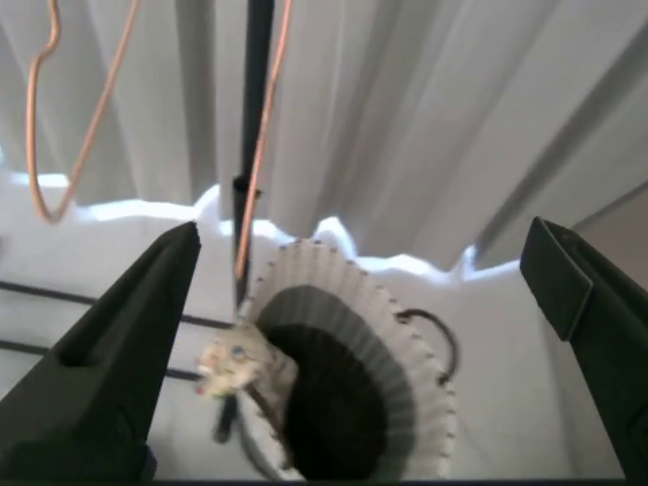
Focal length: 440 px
The spot at pixel <54, 250> appears at a camera distance of 1.183 m.
Along the camera's viewing axis, the spot at pixel <516, 448> is 1.155 m out.
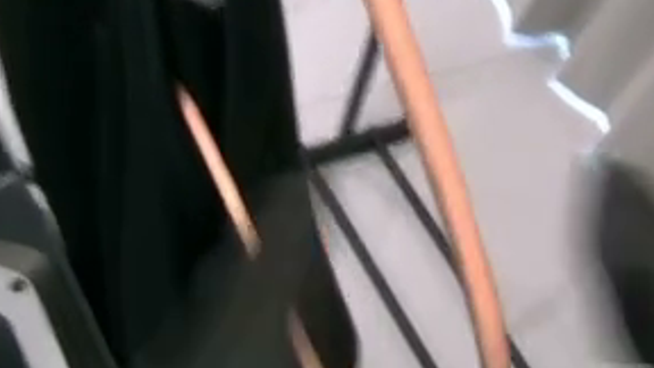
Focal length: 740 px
The spot at pixel <577, 337> appears at a camera distance of 1.229 m.
Along the camera's viewing axis, the spot at pixel <634, 121> is 1.287 m out.
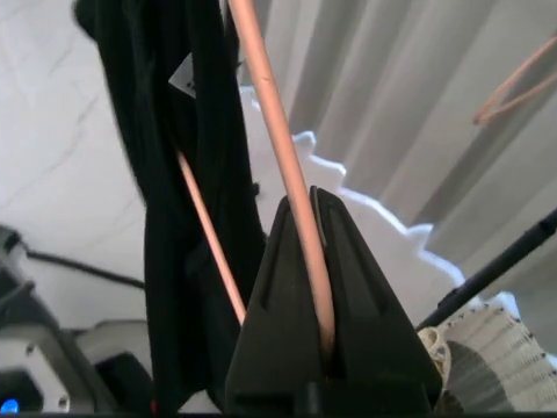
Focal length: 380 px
The spot at pixel <27, 204> appears at a camera distance of 1.221 m.
Along the camera's viewing axis, the spot at pixel <71, 179> is 1.316 m out.
